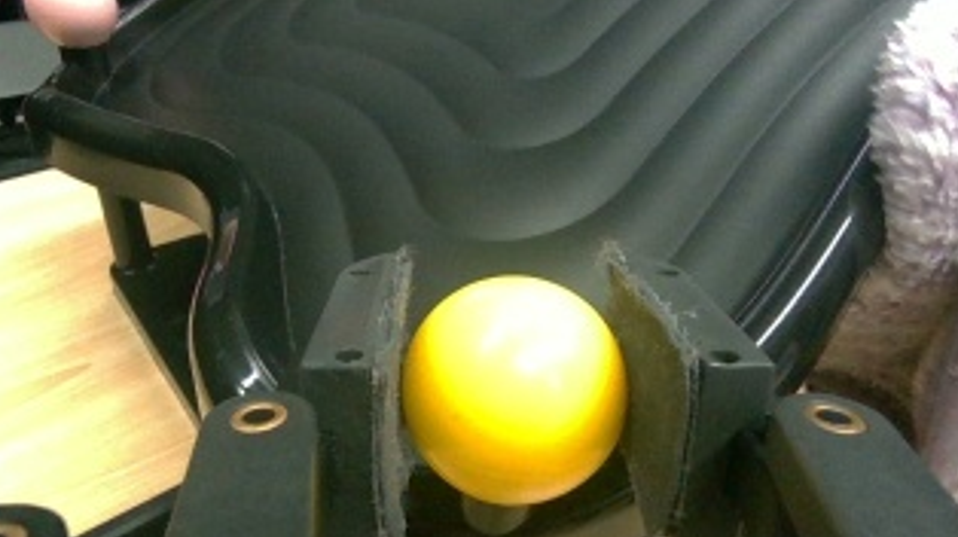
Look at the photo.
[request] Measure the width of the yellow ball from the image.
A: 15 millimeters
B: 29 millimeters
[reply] B
